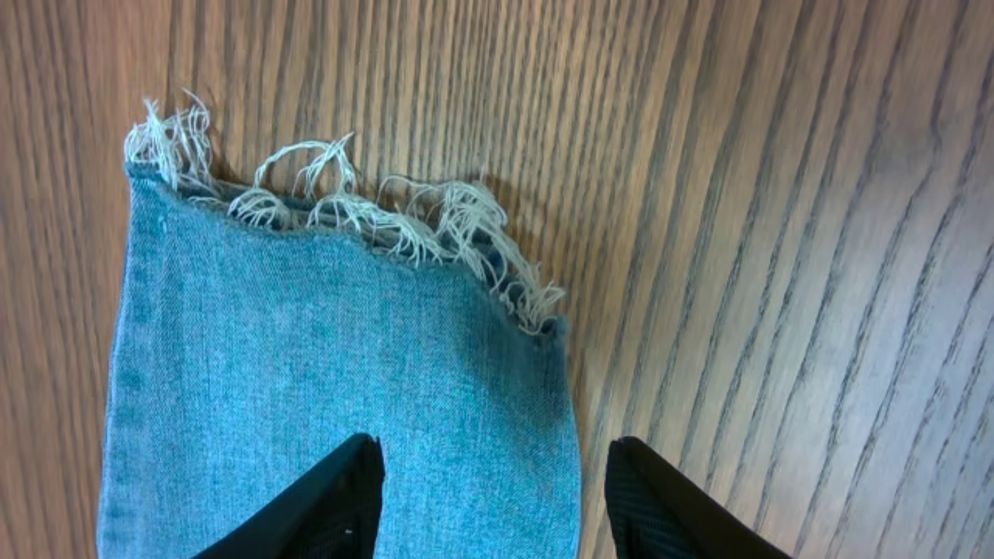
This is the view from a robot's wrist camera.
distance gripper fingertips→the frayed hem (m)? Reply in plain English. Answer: 0.069 meters in a straight line.
